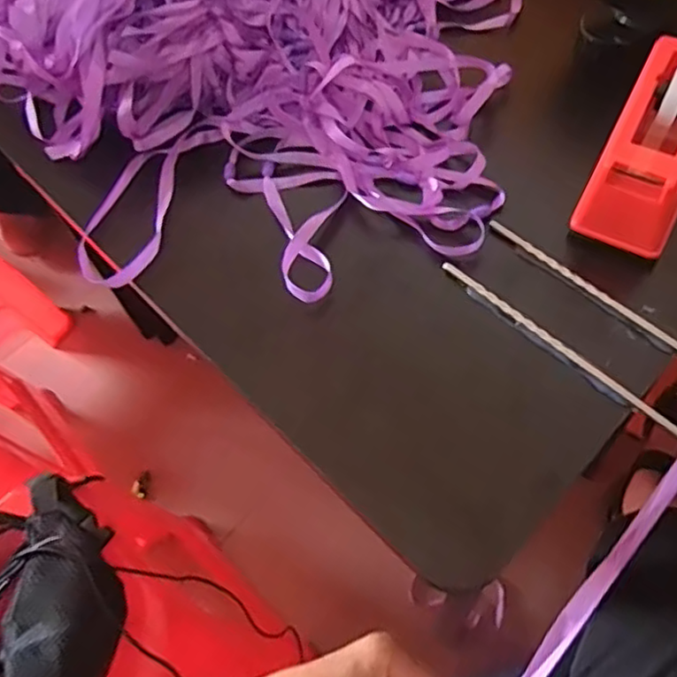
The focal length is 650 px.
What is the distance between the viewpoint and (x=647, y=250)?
1.322ft

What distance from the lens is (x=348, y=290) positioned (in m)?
0.438

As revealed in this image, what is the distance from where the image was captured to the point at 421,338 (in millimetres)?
417

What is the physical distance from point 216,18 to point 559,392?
1.287ft

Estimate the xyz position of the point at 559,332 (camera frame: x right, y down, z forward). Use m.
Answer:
(0.138, -0.004, 0.397)

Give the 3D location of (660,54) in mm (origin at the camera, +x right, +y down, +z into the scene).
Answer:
(226, -199, 426)

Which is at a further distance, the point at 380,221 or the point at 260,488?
the point at 260,488

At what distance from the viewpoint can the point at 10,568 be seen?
2.118 feet

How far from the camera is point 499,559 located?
0.332 meters

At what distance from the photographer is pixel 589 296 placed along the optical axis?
407 millimetres

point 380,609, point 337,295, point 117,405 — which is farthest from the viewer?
point 117,405

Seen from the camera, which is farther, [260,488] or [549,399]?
[260,488]

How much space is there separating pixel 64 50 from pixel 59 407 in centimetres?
86.9

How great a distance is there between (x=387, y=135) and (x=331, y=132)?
0.049 metres

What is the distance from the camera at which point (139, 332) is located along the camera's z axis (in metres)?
1.409

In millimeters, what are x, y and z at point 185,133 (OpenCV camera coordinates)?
(-121, -164, 511)

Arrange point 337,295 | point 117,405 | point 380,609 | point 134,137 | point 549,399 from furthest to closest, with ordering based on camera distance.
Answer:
point 117,405 → point 380,609 → point 134,137 → point 337,295 → point 549,399

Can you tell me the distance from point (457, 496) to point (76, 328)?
1.263 meters

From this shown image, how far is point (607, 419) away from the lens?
1.192 ft

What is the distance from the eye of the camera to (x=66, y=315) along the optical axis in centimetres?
142.6

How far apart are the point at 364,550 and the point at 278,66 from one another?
831 mm

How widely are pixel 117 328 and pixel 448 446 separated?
3.920ft
